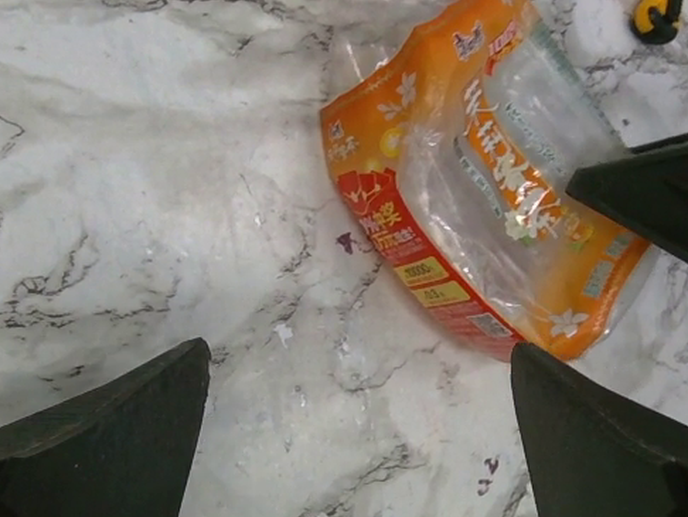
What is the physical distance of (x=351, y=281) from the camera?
23.3cm

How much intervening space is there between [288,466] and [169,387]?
105mm

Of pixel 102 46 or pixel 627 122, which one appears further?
pixel 627 122

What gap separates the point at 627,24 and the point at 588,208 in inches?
7.67

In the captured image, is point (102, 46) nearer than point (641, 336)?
Yes

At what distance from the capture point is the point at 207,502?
0.645ft

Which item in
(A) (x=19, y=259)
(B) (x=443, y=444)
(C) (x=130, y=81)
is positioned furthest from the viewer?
(B) (x=443, y=444)

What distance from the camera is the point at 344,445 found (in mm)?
227

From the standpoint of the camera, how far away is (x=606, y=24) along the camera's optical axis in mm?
340

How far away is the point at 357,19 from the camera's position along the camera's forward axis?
0.798ft

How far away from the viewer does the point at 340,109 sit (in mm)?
214

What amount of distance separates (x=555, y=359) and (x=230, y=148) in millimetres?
140

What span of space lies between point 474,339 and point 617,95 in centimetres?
21.2

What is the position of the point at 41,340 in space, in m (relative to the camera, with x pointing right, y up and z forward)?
(-0.093, -0.025, 0.175)

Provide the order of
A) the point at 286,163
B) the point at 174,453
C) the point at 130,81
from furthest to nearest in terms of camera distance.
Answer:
1. the point at 286,163
2. the point at 130,81
3. the point at 174,453

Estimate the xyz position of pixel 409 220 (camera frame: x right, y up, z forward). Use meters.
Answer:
(0.024, 0.014, 0.201)

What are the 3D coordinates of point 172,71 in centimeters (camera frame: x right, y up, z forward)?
(-6.0, 6.5, 20.1)

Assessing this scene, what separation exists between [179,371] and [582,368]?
0.836ft

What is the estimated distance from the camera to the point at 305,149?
22.6 cm

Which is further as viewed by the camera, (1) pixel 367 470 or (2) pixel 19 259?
(1) pixel 367 470

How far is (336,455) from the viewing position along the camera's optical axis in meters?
0.22

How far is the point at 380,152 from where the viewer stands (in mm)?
201

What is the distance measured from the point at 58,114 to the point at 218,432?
11.8 cm
